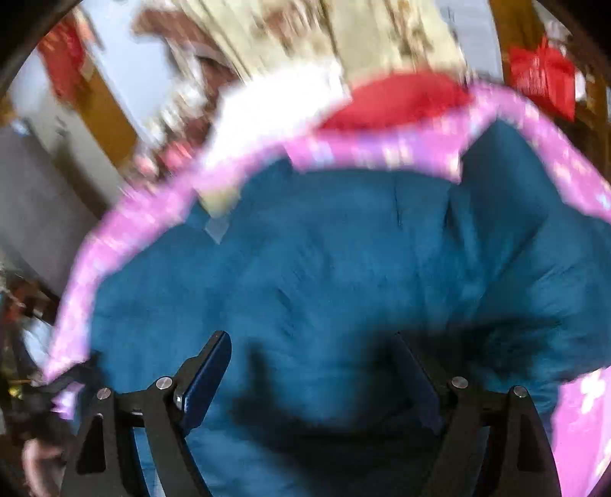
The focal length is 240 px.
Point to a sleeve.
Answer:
(508, 184)

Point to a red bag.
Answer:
(542, 77)

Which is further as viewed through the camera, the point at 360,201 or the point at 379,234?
the point at 360,201

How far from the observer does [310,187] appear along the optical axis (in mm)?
242

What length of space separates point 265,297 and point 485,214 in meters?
0.171

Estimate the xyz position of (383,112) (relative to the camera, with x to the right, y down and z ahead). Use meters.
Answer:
(0.139, -0.293, 0.346)

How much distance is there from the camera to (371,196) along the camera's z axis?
20.8cm

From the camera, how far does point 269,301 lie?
184 mm

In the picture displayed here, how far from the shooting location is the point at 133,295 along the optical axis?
26.4cm

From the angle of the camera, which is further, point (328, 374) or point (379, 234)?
point (379, 234)

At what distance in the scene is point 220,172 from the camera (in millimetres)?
470

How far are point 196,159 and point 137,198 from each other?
299 millimetres

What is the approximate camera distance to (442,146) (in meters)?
0.271

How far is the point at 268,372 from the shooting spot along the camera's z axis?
5.82 inches

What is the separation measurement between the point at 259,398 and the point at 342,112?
0.471 metres

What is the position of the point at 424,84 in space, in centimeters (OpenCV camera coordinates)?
(25.2, -40.4, 34.2)

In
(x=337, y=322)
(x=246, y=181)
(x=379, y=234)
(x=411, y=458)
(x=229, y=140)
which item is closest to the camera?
(x=411, y=458)

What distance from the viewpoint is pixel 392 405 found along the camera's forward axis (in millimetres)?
112

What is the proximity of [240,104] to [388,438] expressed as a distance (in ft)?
2.499
